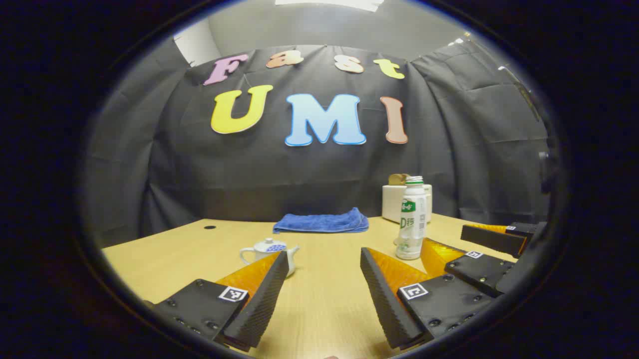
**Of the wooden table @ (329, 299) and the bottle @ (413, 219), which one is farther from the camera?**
bottle

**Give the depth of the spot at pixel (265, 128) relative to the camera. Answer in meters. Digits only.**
0.69

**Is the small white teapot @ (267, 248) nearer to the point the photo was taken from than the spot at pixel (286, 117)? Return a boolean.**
true

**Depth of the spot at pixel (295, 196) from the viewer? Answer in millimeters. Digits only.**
701

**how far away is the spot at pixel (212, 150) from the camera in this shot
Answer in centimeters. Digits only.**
67

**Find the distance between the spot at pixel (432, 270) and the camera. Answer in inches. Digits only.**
3

